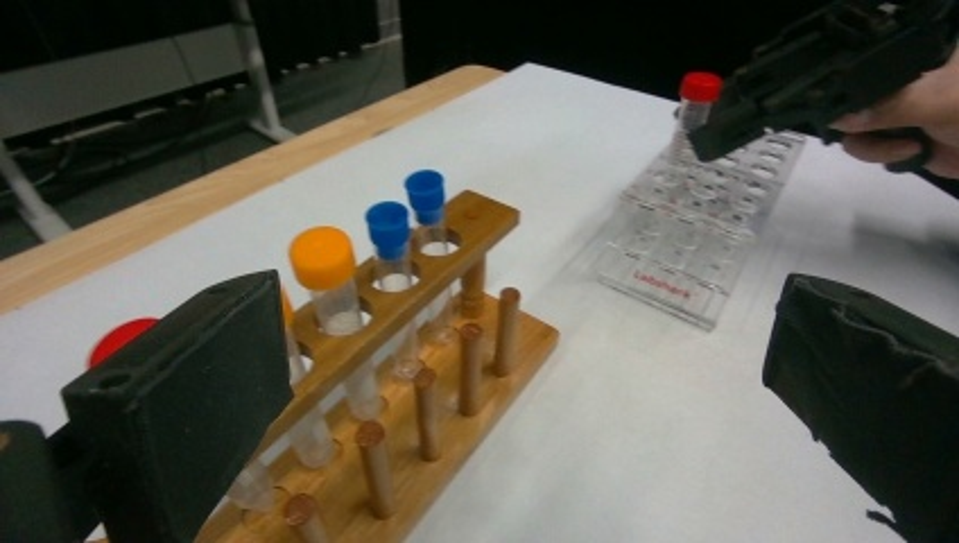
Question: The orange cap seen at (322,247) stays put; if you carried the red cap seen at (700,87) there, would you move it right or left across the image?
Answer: Left.

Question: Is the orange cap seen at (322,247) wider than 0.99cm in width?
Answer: Yes.

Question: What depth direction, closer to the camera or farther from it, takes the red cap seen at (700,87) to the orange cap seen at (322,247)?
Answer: Closer.

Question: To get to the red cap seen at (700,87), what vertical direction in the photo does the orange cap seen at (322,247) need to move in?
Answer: Up.

